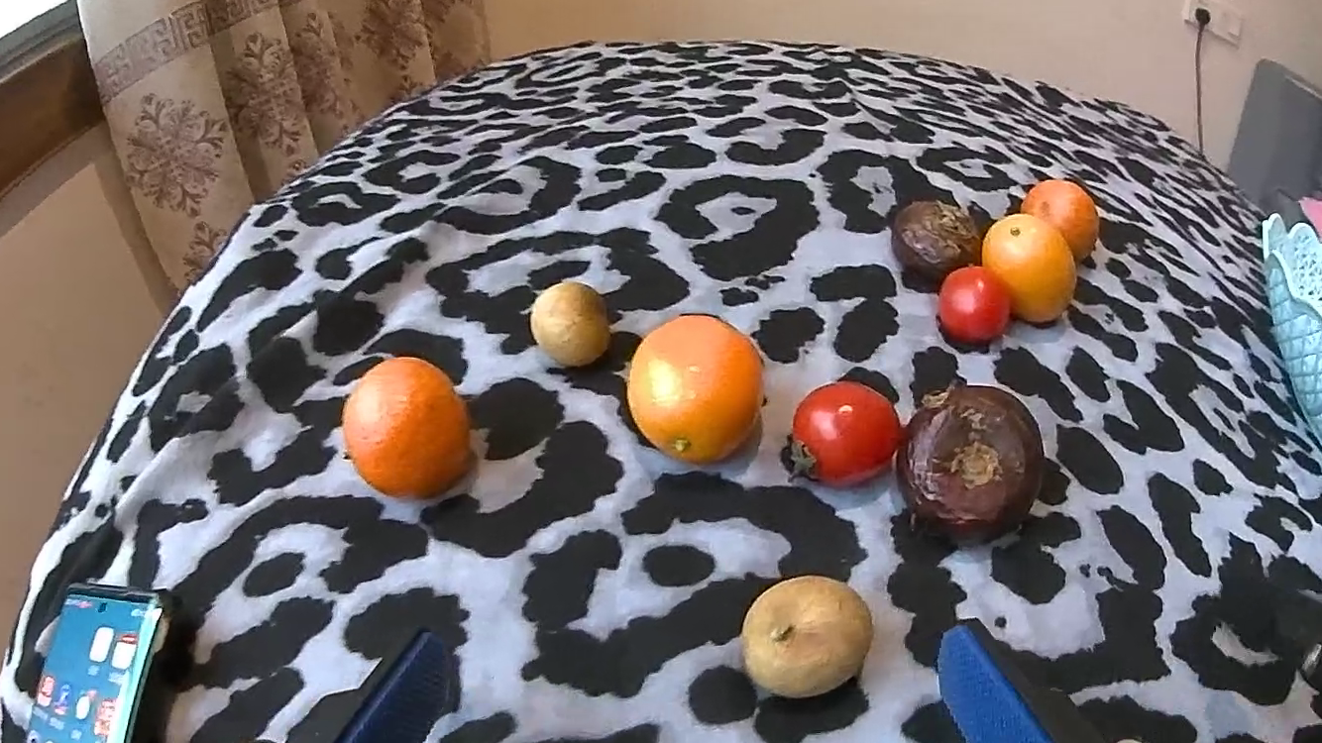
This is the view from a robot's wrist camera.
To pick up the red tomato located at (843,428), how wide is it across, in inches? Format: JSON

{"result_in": 1.1}

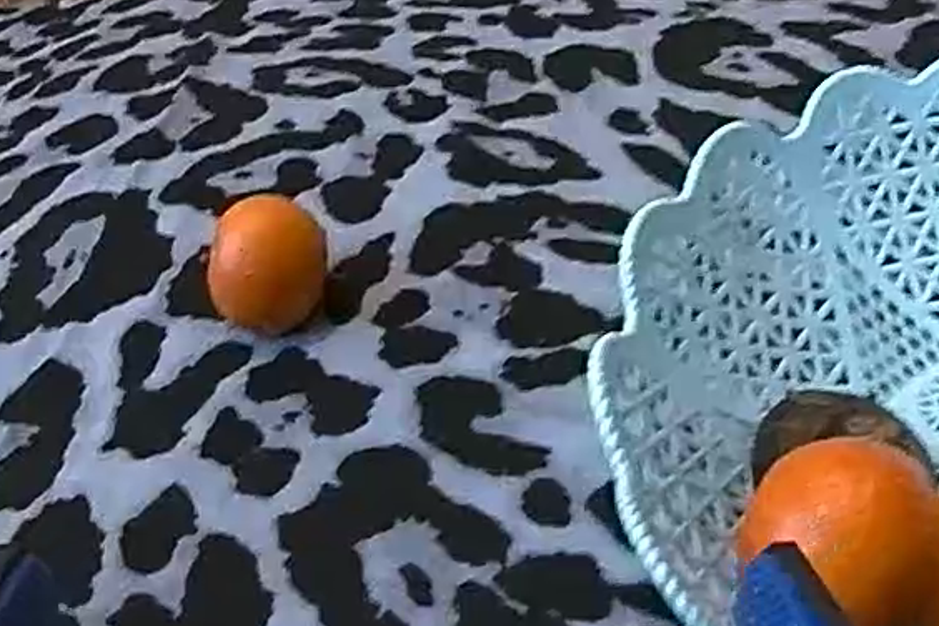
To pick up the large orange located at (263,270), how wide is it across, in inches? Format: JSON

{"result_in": 1.3}

